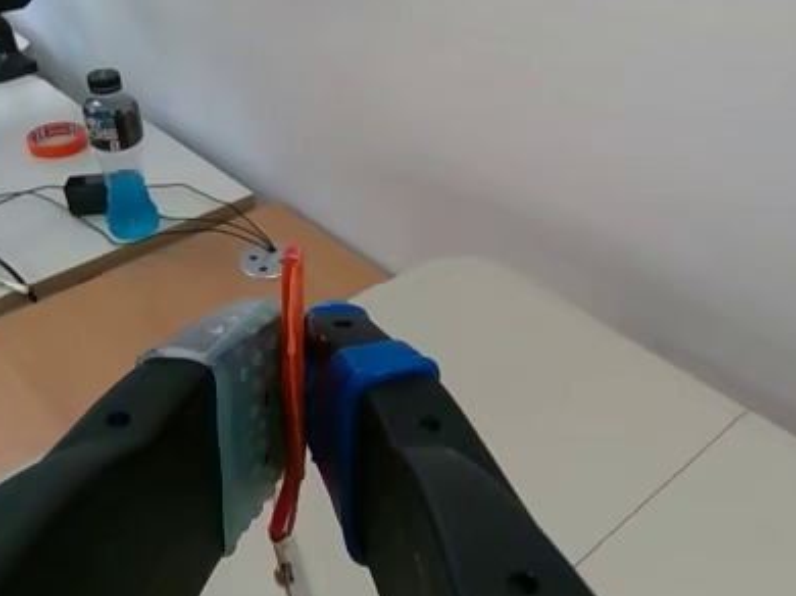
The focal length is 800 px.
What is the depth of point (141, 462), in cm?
8.4
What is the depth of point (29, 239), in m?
1.071
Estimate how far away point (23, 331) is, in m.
0.943
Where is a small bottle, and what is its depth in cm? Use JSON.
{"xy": [115, 127], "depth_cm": 98.4}
